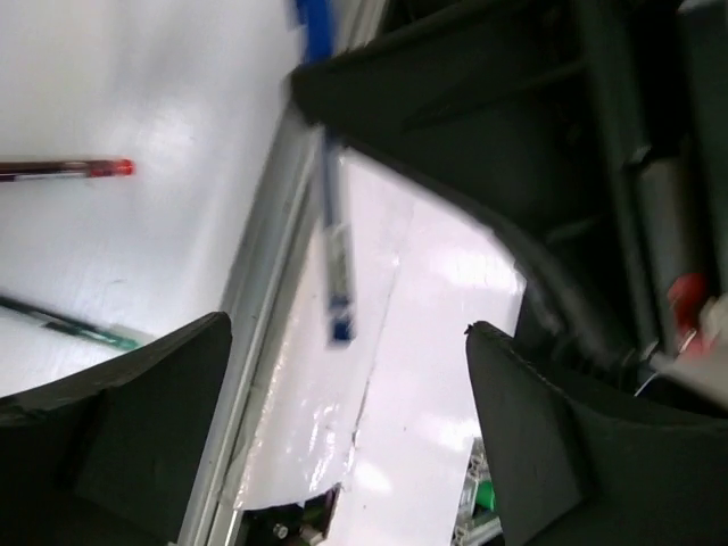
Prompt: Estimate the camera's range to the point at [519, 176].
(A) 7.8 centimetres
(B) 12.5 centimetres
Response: (B) 12.5 centimetres

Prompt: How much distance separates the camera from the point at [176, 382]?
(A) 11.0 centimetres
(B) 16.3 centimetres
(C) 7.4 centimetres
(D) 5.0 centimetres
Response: (A) 11.0 centimetres

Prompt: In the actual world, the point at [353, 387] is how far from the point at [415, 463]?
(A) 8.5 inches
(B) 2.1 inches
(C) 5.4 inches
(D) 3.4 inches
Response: (A) 8.5 inches

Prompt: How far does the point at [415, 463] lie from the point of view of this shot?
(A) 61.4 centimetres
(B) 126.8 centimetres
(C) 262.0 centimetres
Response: (A) 61.4 centimetres

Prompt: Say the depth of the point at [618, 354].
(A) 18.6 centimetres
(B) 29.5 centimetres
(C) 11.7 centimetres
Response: (C) 11.7 centimetres

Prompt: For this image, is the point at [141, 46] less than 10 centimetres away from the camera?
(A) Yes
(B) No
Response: (B) No

